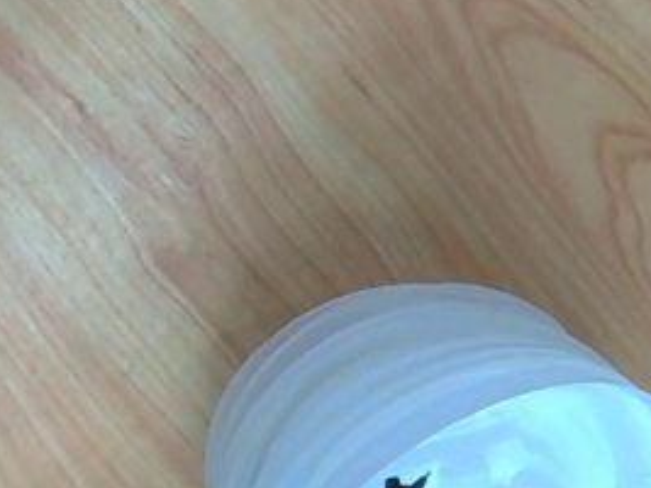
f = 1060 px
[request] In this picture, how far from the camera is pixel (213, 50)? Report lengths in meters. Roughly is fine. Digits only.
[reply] 0.24
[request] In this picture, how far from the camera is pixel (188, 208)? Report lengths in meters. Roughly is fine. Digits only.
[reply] 0.24
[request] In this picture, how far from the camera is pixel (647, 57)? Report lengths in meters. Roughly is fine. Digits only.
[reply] 0.24
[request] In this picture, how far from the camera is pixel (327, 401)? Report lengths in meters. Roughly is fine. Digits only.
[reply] 0.19
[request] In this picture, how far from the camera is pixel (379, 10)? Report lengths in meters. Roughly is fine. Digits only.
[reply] 0.24
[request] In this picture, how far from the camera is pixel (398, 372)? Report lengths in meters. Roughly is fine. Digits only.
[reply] 0.18
